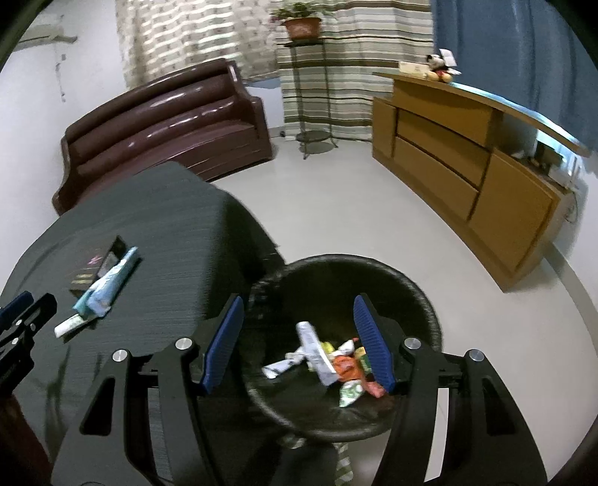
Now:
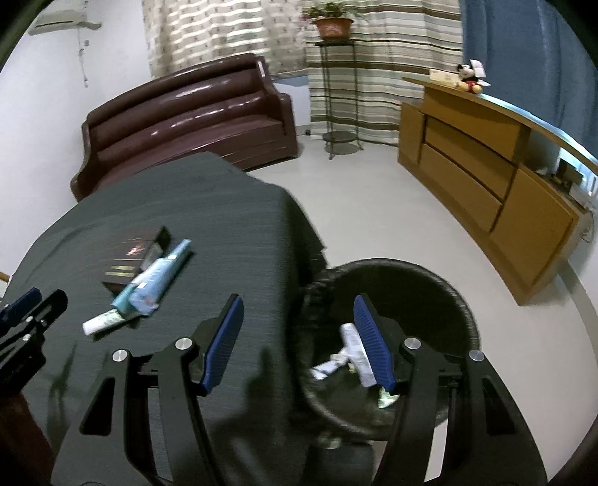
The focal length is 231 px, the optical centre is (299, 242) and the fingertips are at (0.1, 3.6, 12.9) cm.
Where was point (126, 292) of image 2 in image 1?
[84, 297]
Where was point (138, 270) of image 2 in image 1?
[96, 277]
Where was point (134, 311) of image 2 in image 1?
[92, 314]
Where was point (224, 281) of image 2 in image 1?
[162, 283]
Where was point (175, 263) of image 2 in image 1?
[124, 269]
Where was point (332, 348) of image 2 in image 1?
[288, 347]
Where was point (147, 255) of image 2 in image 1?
[103, 263]
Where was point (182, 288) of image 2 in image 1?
[131, 291]
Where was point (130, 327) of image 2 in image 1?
[90, 328]
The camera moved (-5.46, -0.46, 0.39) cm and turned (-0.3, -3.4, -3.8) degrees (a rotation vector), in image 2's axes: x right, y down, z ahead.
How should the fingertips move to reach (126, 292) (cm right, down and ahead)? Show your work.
Same point in image 1: (84, 297)
Lens distortion: too large to triangulate
Depth by eye: about 15.7 cm
Right of the camera: about -15.2 cm
Down from the camera: about 4.4 cm
From the fingertips = (right, down, depth) - fingertips = (-15.2, 4.4, 15.7) - (0.1, 3.6, 12.9) = (-15.3, 0.8, 2.8) cm
Between the fingers? no
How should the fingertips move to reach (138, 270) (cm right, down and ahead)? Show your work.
Same point in image 1: (96, 277)
Lens distortion: too large to triangulate
Depth by eye: about 18.3 cm
Right of the camera: about -15.6 cm
Down from the camera: about 2.8 cm
From the fingertips = (right, down, depth) - fingertips = (-15.6, 2.8, 18.3) - (0.1, 3.6, 12.9) = (-15.7, -0.8, 5.4) cm
Between the fingers? no
